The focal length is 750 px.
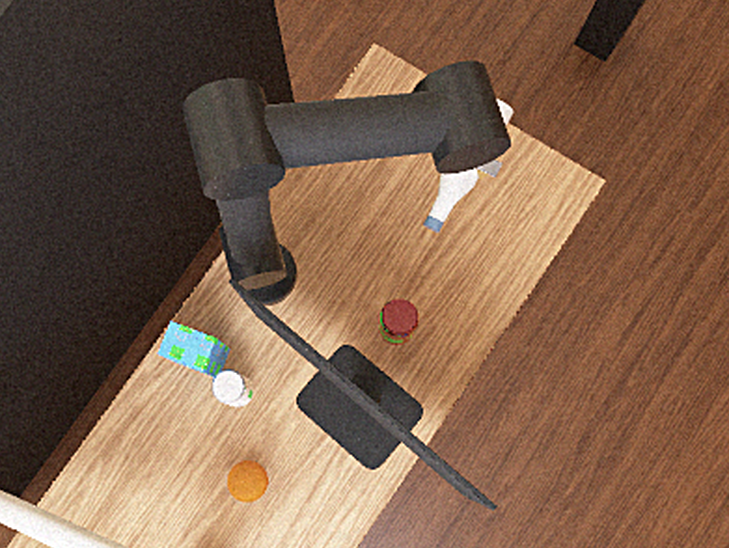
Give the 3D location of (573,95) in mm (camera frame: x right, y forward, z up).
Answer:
(655, 2502, 563)

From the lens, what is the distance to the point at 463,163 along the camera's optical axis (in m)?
1.055

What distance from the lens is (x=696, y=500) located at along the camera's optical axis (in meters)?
2.219

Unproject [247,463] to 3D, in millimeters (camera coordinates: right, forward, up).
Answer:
(-231, 1445, -371)

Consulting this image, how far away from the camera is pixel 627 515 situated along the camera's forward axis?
7.244 feet

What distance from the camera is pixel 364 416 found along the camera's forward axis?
1.513 meters

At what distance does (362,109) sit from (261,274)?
1.591 feet

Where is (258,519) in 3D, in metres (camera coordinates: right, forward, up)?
(-0.214, 1.475, -0.492)

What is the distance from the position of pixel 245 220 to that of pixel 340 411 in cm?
55.7

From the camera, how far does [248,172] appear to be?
89.6 centimetres

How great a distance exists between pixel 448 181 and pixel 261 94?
430 millimetres

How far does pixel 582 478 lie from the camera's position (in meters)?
2.231

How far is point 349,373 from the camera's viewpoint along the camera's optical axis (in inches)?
60.34

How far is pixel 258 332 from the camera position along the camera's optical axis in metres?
1.562

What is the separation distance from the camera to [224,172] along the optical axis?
0.875 m
